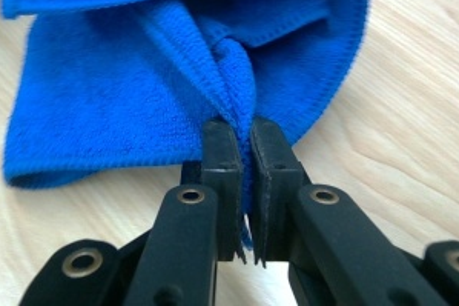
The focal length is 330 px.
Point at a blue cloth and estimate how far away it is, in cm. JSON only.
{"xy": [194, 29], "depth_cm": 10.2}
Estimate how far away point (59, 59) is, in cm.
13.2
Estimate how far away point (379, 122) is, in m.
0.15
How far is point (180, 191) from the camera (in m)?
0.07
